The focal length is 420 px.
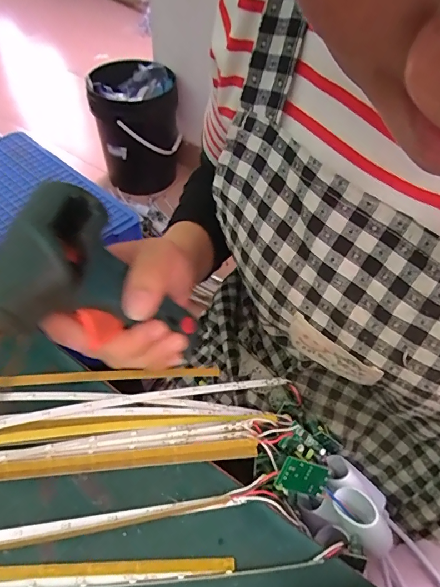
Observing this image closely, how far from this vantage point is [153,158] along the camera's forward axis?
67.89 inches

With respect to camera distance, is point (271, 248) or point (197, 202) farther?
point (197, 202)

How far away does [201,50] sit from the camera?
64.67 inches

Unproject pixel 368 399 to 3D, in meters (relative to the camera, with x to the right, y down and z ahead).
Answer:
(0.118, 0.085, 0.340)

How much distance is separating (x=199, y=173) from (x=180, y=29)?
4.457 feet

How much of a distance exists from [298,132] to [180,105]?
162.1cm

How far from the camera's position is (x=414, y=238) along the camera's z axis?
0.21 meters

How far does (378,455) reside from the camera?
0.35 metres

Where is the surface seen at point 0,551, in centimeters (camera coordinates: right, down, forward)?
(-11.6, 13.7, 22.6)

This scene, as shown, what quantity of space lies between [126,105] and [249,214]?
142.1 centimetres

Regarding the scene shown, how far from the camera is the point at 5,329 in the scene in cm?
19.7

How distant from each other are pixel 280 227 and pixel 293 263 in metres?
0.02

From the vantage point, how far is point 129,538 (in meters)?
0.24

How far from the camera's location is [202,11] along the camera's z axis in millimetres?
1576

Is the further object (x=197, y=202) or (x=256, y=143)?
(x=197, y=202)

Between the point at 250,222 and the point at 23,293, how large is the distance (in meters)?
0.14

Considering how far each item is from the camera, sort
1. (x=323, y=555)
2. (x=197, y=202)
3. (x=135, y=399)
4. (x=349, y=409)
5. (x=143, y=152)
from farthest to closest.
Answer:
(x=143, y=152), (x=197, y=202), (x=349, y=409), (x=135, y=399), (x=323, y=555)

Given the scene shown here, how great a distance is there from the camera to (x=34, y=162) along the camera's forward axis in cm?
103.1

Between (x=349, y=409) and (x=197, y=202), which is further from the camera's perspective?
(x=197, y=202)

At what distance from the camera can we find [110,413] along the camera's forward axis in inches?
10.85

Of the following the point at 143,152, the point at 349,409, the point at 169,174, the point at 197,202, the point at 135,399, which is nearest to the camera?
the point at 135,399

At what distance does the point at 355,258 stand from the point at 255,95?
11.4 cm

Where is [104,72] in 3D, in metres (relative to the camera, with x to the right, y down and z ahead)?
(-0.434, -0.831, 1.599)
